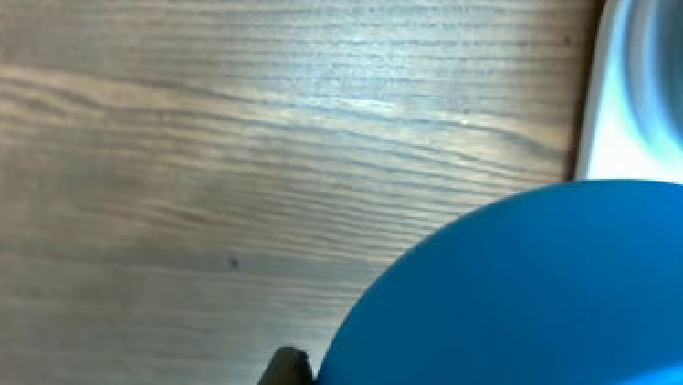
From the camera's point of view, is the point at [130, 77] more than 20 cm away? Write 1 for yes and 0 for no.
1

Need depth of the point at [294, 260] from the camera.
The point at [294, 260] sits about 26.5 cm away.

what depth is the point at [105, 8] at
24.1 cm.

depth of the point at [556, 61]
Close to 27.3 cm.

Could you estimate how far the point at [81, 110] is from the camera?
Its depth is about 24.5 cm.

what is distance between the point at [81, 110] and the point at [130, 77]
Roughly 2.4 cm.

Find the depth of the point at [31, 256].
Its depth is about 24.8 cm.

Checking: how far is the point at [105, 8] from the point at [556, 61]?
~20.0 cm

